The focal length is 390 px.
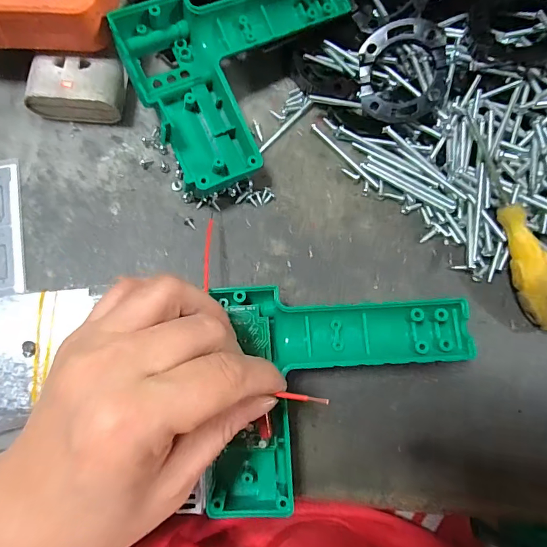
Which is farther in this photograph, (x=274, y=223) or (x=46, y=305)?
(x=274, y=223)

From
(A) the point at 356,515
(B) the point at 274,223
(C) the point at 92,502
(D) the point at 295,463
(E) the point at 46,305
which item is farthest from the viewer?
(A) the point at 356,515

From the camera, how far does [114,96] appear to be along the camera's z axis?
0.24 meters

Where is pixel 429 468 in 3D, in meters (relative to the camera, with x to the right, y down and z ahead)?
(0.088, 0.112, 0.236)

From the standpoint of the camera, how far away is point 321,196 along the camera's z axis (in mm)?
263

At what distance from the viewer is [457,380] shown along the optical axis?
248 mm

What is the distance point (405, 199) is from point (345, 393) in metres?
0.13

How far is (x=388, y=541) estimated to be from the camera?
35.5 centimetres

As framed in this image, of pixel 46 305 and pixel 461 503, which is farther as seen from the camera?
pixel 461 503

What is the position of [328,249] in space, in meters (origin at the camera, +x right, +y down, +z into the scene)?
(0.034, -0.016, 0.256)

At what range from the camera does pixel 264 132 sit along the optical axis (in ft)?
0.89

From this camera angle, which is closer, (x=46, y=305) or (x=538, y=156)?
(x=46, y=305)

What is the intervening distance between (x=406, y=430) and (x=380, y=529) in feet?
0.60

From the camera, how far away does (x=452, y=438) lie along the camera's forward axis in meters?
0.24

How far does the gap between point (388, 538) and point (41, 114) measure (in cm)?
44.3

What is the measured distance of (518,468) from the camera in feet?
0.78

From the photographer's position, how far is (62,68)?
0.24 meters

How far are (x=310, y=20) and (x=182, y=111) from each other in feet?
0.34

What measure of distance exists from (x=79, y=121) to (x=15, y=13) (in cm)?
6.7

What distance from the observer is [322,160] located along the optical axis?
0.889 ft

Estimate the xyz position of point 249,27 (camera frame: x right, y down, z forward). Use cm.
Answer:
(-1.7, -16.1, 25.2)

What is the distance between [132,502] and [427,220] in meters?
0.23

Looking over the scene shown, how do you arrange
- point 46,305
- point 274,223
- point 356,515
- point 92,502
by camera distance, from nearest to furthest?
point 92,502 → point 46,305 → point 274,223 → point 356,515
